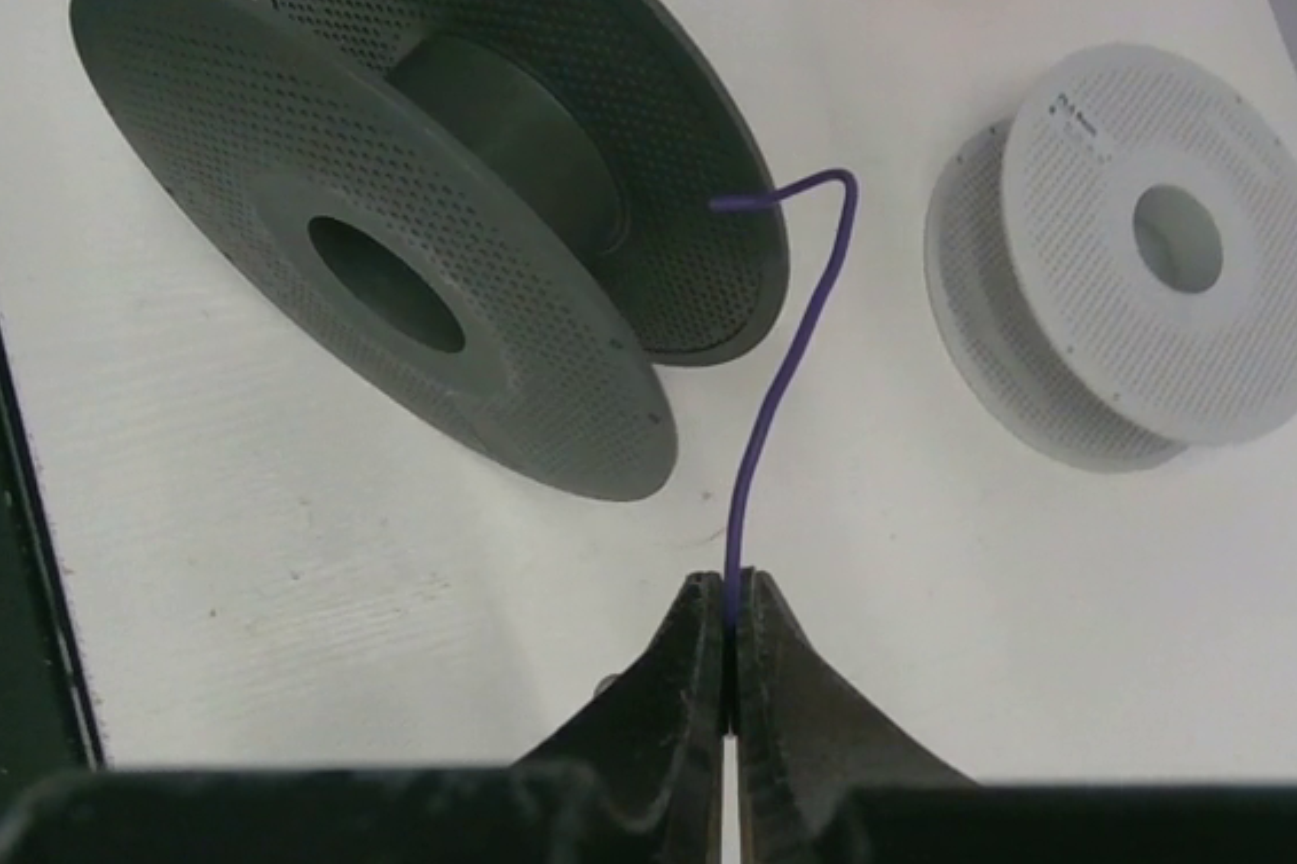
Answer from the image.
Would it be wrong to deny that the disc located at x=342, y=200 is to the left of the spool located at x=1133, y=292, from the camera's perspective?
yes
Which way should the camera pan to push the disc out of the frame as quickly as possible: right or left?
right
Is the spool closer to the image's right edge than to its left edge?
yes
If they were matching objects, which would take up more pixels in this wrist-camera shot, the disc or the spool?
the disc
Under the rule 'ignore the disc unless it is the farther of it and the spool from the lens', is the disc ignored?
yes
